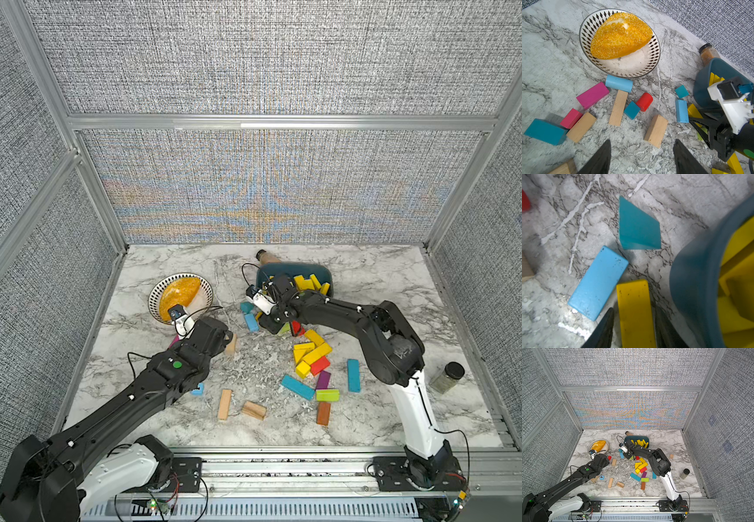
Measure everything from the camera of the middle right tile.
Operator: For alignment with the yellow bar near (632, 293), how should the TCP move sideways and vertically in the tool frame?
Robot: Left: 0.3 cm and up: 2.3 cm.
